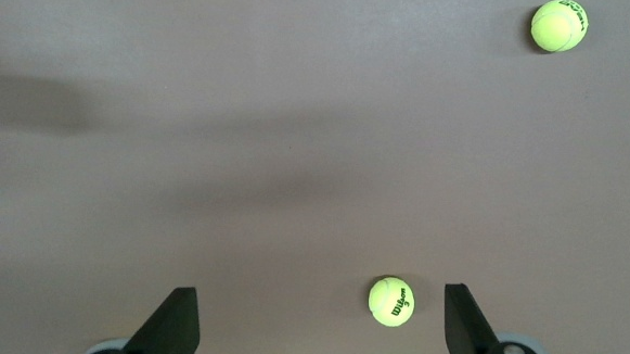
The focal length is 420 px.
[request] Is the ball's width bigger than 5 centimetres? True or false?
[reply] True
